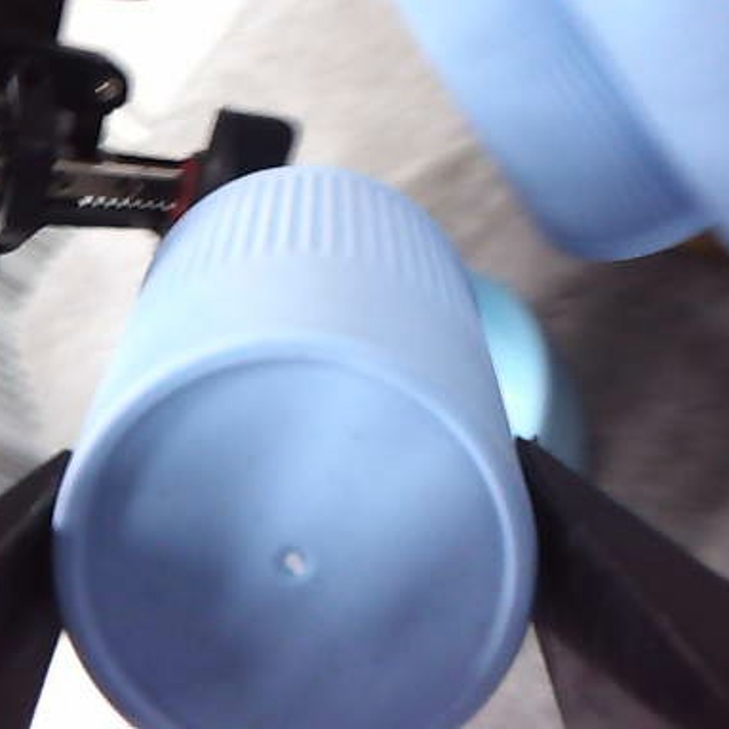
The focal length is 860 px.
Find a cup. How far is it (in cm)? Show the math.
Location: (297, 539)
Opposite edges: (78, 448), (511, 448)
Span in the image = 511 - 78 = 433 px
Actual span ≈ 5.0 cm
Distance from the camera = focal length · actual span / span in the image = 860 · 5.0 / 433 = 9.9 cm
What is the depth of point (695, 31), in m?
0.173
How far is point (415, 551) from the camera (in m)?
0.102
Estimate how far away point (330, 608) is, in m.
0.104
